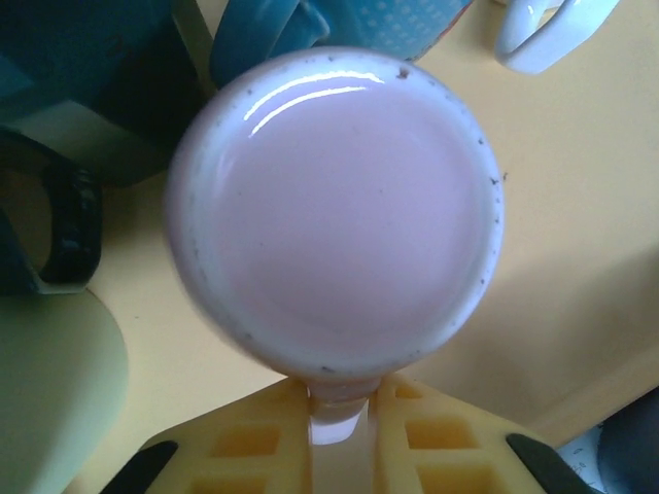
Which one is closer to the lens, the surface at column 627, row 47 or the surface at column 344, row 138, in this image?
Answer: surface at column 344, row 138
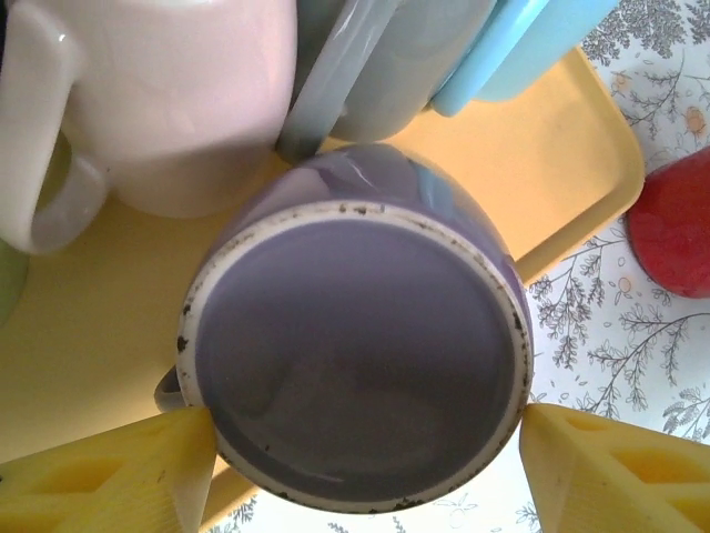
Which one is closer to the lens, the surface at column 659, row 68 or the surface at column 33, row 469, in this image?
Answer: surface at column 33, row 469
